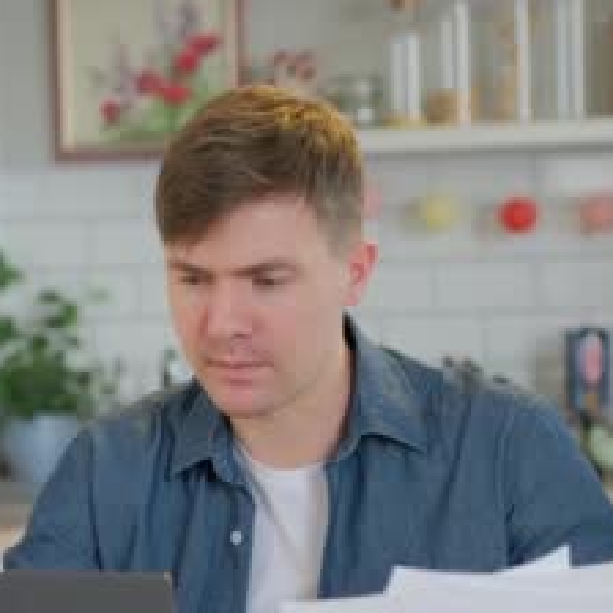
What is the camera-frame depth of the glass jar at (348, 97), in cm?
523.4
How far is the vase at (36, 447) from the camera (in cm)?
544.5
